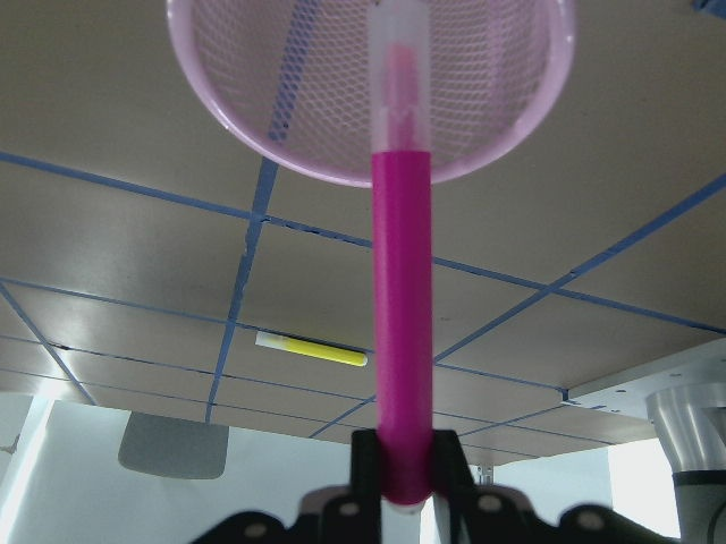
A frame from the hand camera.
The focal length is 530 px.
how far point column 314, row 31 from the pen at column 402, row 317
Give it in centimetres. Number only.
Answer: 10.0
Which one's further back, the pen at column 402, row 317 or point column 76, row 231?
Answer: point column 76, row 231
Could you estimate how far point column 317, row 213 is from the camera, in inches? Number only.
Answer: 14.2
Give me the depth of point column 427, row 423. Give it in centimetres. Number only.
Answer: 14.0
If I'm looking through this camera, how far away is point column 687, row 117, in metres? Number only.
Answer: 0.249
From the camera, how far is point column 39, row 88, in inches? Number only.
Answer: 10.9
